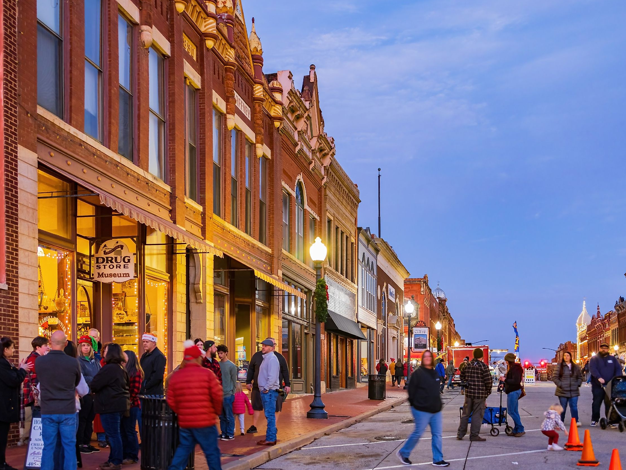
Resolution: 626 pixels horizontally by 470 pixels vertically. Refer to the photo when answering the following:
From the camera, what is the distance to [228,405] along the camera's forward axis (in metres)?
15.5

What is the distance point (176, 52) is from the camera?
65.8ft

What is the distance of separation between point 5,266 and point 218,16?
1251 centimetres

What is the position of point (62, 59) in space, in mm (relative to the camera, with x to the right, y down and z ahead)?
(-4581, -3208, 15028)

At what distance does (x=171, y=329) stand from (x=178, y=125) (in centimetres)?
492

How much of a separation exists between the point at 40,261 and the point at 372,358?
4129cm

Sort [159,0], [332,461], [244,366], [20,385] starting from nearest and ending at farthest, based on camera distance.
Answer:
1. [20,385]
2. [332,461]
3. [159,0]
4. [244,366]

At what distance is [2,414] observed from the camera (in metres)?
10.5

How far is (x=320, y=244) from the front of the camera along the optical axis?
74.3ft

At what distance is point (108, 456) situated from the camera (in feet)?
38.8

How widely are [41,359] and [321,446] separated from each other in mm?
7459

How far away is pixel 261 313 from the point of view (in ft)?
93.5

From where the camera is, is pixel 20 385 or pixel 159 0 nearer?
pixel 20 385

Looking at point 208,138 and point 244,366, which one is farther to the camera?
point 244,366

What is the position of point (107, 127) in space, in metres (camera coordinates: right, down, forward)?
(-4.17, -2.17, 16.65)

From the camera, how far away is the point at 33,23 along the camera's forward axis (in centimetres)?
1352

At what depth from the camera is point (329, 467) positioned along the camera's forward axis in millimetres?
12433

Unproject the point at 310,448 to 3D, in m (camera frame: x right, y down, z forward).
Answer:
(-0.05, 3.93, 15.19)

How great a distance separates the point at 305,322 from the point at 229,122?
530 inches

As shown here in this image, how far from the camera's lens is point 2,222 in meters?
12.3

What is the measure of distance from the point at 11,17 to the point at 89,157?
10.8 feet

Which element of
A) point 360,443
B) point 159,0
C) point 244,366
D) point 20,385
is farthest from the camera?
point 244,366

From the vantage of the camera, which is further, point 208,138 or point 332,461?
point 208,138
